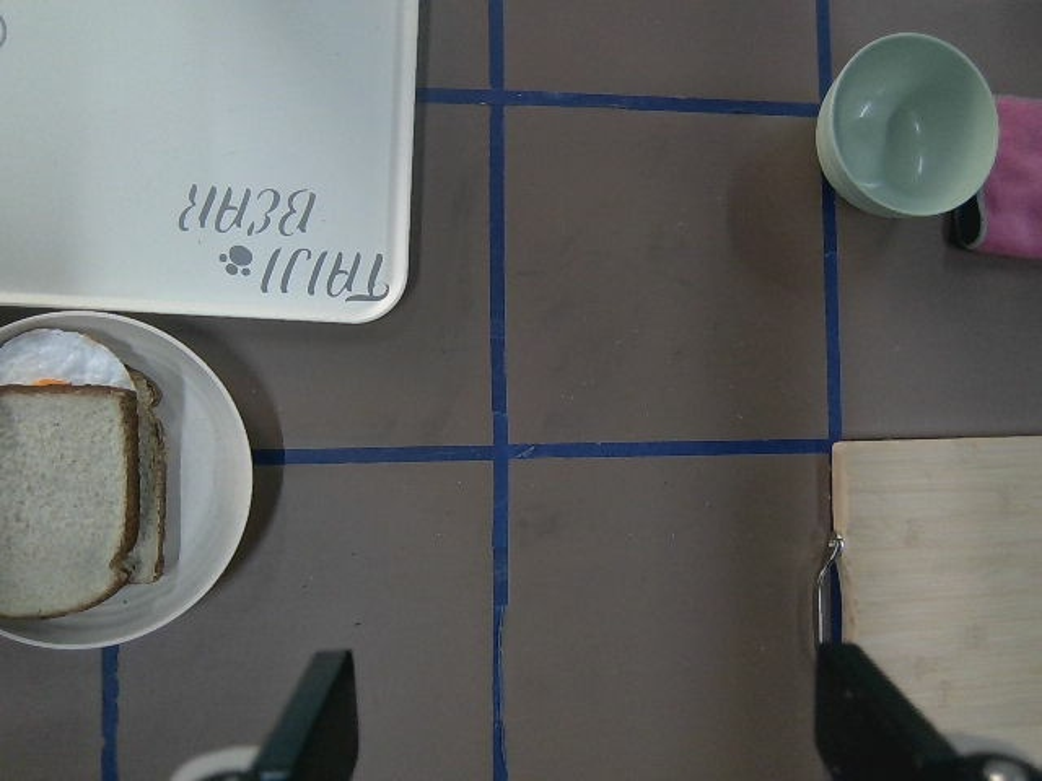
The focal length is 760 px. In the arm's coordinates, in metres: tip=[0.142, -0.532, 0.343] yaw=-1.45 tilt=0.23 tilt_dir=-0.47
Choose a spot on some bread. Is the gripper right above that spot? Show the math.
Bread: pixel (70, 508)
Going straight down, the gripper lands at: (478, 522)
Offset right in the image ≈ -0.240 m
Offset up in the image ≈ 0.018 m
Image right, in the arm's axes = (cos(yaw), sin(yaw)) = (cos(-1.45), sin(-1.45)) = (0.121, -0.993)
Image up, in the arm's axes = (-sin(yaw), cos(yaw)) = (0.993, 0.121)
Move = offset right × image right + offset up × image up = -0.240 × (0.121, -0.993) + 0.018 × (0.993, 0.121) = (-0.011, 0.240) m
Target = tip + move = (0.142, -0.532) + (-0.011, 0.240) = (0.131, -0.292) m
Length of the move = √((-0.011)² + 0.240²) = 0.240 m
Lined up (within 0.02 m)? 0.240 ≥ 0.02, so no
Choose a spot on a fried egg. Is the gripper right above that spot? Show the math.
Fried egg: pixel (44, 357)
Going straight down, the gripper lands at: (478, 522)
Offset right in the image ≈ -0.258 m
Offset up in the image ≈ 0.108 m
Image right, in the arm's axes = (cos(yaw), sin(yaw)) = (cos(-1.45), sin(-1.45)) = (0.121, -0.993)
Image up, in the arm's axes = (-sin(yaw), cos(yaw)) = (0.993, 0.121)
Move = offset right × image right + offset up × image up = -0.258 × (0.121, -0.993) + 0.108 × (0.993, 0.121) = (0.076, 0.269) m
Target = tip + move = (0.142, -0.532) + (0.076, 0.269) = (0.218, -0.263) m
Length of the move = √(0.076² + 0.269²) = 0.280 m
Lined up (within 0.02 m)? 0.280 ≥ 0.02, so no
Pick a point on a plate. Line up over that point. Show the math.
Plate: pixel (207, 446)
Going straight down, the gripper lands at: (478, 522)
Offset right in the image ≈ -0.169 m
Offset up in the image ≈ 0.054 m
Image right, in the arm's axes = (cos(yaw), sin(yaw)) = (cos(-1.45), sin(-1.45)) = (0.121, -0.993)
Image up, in the arm's axes = (-sin(yaw), cos(yaw)) = (0.993, 0.121)
Move = offset right × image right + offset up × image up = -0.169 × (0.121, -0.993) + 0.054 × (0.993, 0.121) = (0.033, 0.174) m
Target = tip + move = (0.142, -0.532) + (0.033, 0.174) = (0.175, -0.358) m
Length of the move = √(0.033² + 0.174²) = 0.177 m
Already lined up (within 0.02 m)? 0.177 ≥ 0.02, so no
